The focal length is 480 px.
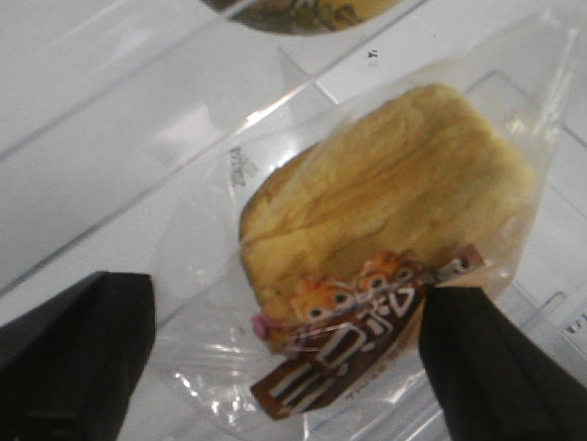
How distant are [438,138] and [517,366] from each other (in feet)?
0.235

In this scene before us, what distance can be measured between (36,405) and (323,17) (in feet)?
0.265

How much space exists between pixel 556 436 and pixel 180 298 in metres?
0.233

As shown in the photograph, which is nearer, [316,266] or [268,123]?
[316,266]

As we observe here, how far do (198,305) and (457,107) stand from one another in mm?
176

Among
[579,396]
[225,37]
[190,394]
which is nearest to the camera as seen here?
[579,396]

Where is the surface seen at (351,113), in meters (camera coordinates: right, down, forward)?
(0.038, -0.071, 0.319)

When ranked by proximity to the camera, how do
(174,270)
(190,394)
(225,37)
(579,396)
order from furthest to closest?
(225,37), (174,270), (190,394), (579,396)

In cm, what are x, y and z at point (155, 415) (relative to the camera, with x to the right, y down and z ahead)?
(-7.3, 10.3, 26.4)

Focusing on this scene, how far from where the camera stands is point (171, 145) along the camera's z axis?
0.322 meters

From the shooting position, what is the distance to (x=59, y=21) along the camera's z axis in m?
0.369

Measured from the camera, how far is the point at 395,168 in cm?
13.0

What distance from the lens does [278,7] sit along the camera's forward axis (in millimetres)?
91

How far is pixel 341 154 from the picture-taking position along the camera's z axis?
132mm

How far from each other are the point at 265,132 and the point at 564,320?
0.207 m

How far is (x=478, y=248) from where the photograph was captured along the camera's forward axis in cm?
13.0

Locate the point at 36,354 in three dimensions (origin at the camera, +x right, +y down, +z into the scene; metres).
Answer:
(-0.040, 0.021, 0.077)

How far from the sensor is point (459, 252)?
0.124m

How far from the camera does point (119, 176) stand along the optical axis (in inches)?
12.48

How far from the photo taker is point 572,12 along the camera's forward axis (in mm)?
334

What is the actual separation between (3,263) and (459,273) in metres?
0.284

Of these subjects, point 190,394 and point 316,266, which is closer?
point 316,266

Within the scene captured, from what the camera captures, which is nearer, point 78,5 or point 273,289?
point 273,289
